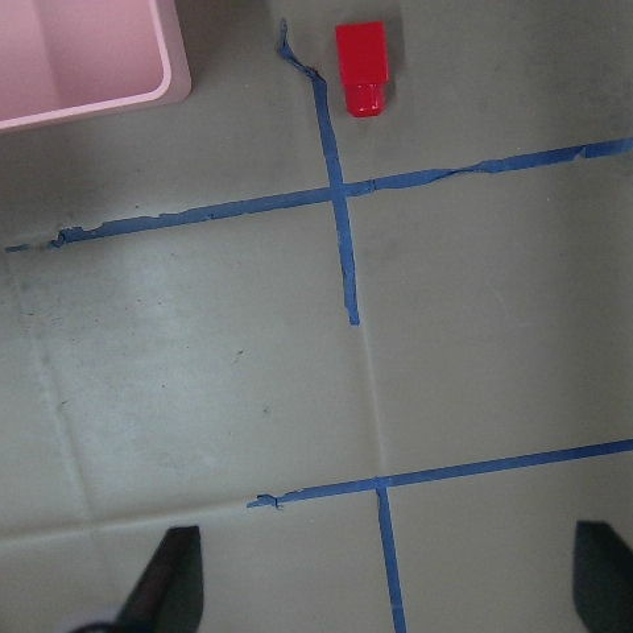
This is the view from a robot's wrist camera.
Q1. How much further along its pointing direction must the tool tip go to reach the level of the red block at (363,63)? [cm]
A1. 26.5

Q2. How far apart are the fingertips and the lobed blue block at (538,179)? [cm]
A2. not in view

